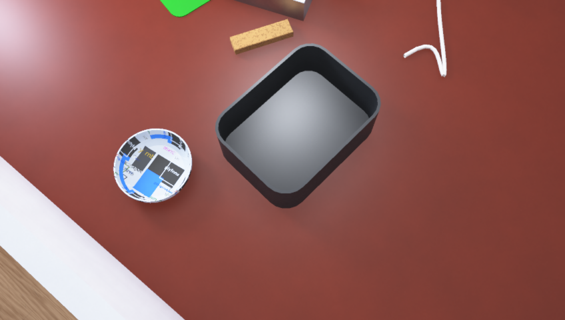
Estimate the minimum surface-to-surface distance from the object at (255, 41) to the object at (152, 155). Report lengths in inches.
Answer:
6.4 inches.
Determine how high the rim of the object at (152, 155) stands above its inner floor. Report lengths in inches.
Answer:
1.0 inches.
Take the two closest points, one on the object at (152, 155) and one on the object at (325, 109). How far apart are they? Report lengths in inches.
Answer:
1.6 inches.
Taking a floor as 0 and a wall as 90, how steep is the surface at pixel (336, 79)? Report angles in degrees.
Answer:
90 deg.
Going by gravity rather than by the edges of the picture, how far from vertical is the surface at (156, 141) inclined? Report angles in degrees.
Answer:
45 deg.
